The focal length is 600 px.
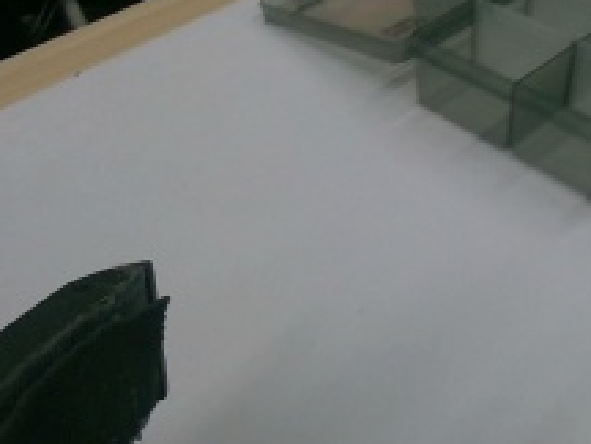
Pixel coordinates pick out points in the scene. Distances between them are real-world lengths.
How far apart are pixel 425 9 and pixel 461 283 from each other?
0.217 metres

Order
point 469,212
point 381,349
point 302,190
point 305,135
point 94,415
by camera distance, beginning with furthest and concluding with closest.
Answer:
point 305,135 → point 302,190 → point 469,212 → point 381,349 → point 94,415

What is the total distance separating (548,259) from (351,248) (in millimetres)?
85

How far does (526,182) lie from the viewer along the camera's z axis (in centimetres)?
26.8

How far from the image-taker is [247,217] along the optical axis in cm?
28.4

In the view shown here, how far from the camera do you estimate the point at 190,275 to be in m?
0.267

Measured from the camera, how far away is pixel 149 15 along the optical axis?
48.0 cm

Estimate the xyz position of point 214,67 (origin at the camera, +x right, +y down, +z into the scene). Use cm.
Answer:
(-4.6, -9.3, 37.6)

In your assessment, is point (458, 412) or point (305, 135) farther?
point (305, 135)

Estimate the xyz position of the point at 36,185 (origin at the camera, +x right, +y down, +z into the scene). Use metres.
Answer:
(-0.127, -0.018, 0.325)

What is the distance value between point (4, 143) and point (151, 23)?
0.164 meters

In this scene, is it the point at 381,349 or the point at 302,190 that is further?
the point at 302,190

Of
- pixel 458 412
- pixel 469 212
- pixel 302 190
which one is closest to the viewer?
pixel 458 412

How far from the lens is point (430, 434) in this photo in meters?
0.197

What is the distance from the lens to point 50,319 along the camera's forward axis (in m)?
0.074

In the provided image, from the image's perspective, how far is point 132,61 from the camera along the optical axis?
15.52 inches

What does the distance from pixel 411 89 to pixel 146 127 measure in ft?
0.483

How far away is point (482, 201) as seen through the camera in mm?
265

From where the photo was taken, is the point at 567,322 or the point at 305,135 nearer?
the point at 567,322

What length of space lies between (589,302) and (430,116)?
136mm

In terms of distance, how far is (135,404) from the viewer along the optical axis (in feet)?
0.274

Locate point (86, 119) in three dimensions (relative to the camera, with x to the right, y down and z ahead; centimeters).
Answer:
(-11.4, -5.7, 35.8)

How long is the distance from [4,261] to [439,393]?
203 millimetres
